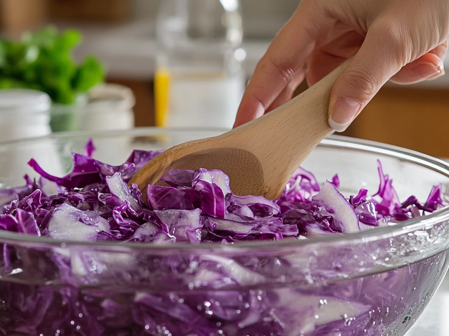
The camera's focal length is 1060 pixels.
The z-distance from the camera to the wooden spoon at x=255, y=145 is 56.4 centimeters.
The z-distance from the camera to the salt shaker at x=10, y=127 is 77.1 centimeters.
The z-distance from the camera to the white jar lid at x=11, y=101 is 77.9 centimeters.
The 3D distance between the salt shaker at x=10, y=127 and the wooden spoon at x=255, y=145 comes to 26.5 centimeters.
